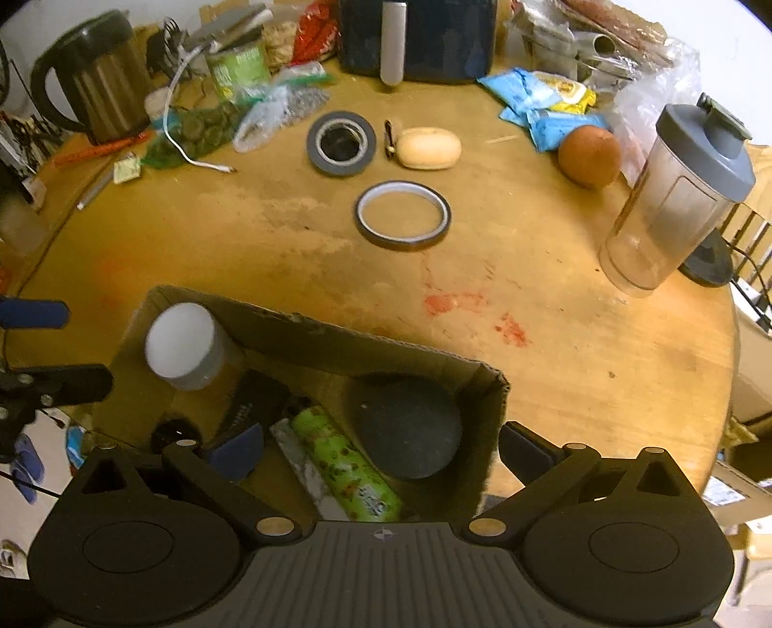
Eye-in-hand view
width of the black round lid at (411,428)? 5.7cm.
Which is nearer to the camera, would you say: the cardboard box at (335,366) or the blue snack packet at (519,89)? The cardboard box.
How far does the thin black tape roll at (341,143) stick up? 5.5cm.
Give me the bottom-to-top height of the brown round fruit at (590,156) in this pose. 6.5cm.
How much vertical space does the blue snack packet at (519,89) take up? 4.5cm.
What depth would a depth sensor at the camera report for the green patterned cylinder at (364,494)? 20.3cm.
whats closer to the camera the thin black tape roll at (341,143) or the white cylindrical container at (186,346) The white cylindrical container.
